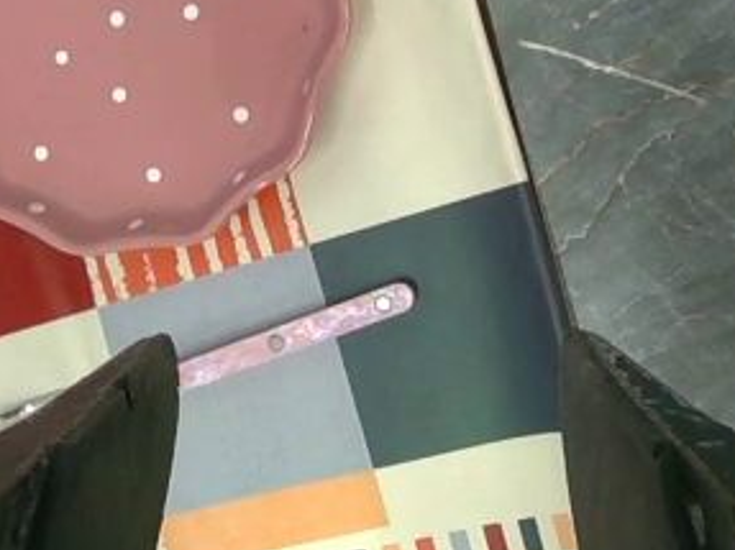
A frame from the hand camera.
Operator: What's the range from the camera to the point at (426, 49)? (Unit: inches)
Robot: 15 in
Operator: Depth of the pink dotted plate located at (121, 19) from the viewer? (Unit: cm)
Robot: 39 cm
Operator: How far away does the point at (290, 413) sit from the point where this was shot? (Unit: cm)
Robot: 41 cm
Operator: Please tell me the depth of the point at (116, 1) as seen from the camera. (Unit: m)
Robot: 0.39 m
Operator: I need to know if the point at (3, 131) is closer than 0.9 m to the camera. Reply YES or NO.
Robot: YES
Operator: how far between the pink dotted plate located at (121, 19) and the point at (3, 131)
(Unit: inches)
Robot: 3 in
